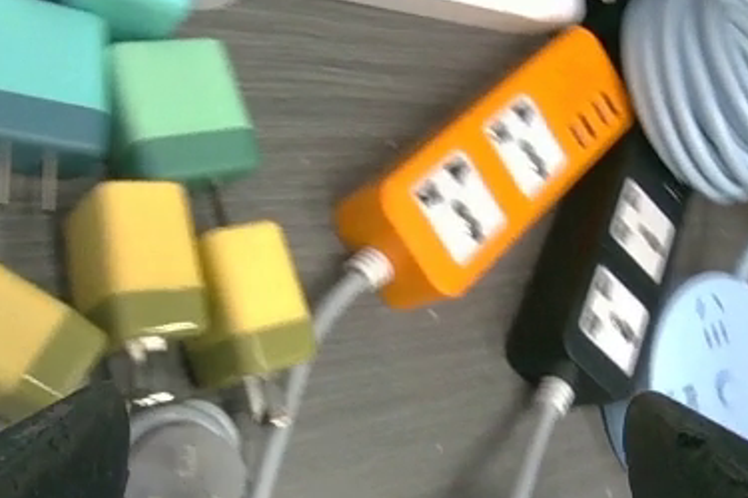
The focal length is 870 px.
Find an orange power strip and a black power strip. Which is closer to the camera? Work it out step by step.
Orange power strip: pixel (441, 214), depth ≈ 31.4 cm
Black power strip: pixel (589, 307), depth ≈ 35.1 cm
Comparison: 31.4 < 35.1
Answer: orange power strip
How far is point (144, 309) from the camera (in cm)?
23.2
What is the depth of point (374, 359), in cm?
32.3
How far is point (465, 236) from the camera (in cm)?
31.9
